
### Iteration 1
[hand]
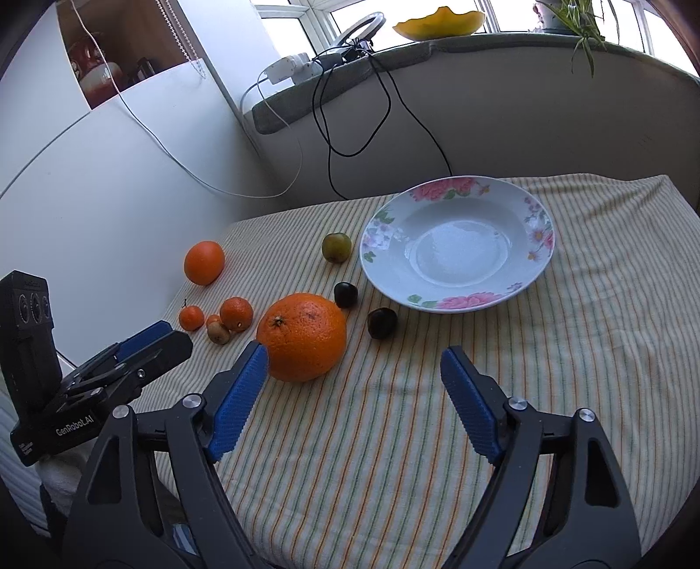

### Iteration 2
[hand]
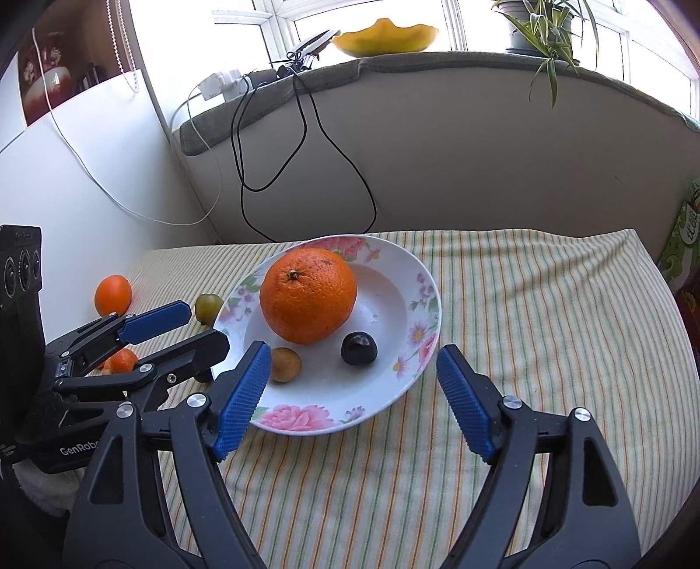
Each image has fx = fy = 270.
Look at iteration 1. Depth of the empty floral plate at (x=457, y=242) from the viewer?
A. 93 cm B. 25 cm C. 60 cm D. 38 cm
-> B. 25 cm
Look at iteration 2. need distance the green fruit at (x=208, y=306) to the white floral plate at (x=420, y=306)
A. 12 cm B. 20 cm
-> B. 20 cm
